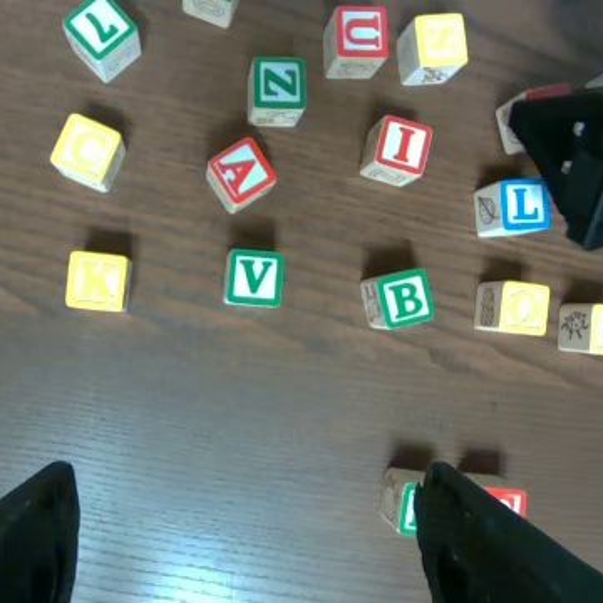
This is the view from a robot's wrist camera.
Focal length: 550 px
Q1. one word, left or right: which side of the wooden block at (x=89, y=149) is the green-faced cube at (x=275, y=82) on in the picture?
A1. right

Q2. For the gripper to move toward the wooden block at (x=89, y=149), is the correct image-space direction up or down?
A2. up

